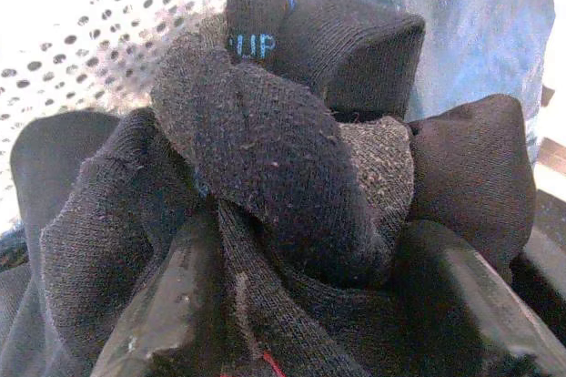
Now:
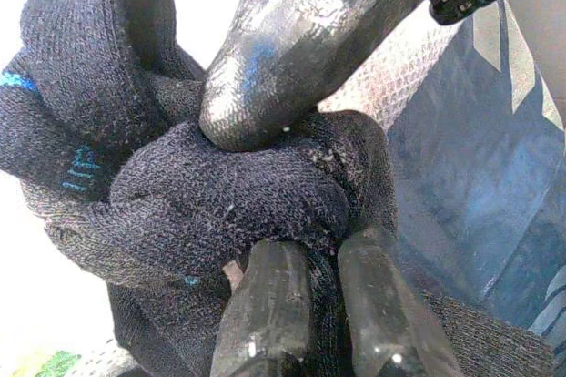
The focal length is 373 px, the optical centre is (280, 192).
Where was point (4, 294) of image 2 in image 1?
out of view
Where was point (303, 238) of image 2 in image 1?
moved
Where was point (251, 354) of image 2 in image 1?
moved
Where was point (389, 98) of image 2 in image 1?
out of view
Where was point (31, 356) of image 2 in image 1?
out of view
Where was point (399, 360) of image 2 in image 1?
moved
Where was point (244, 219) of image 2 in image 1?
moved
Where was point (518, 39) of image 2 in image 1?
out of view
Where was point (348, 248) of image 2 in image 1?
on the gripper
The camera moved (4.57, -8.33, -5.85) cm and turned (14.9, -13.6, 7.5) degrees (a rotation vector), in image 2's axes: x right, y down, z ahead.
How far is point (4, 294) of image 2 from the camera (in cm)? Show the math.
Same point in image 1: out of view, so can't triangulate
Estimated depth ≈ 15.2 cm
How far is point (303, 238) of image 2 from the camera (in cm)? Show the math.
Same point in image 1: it moved, so can't triangulate
Estimated depth ≈ 8.1 cm
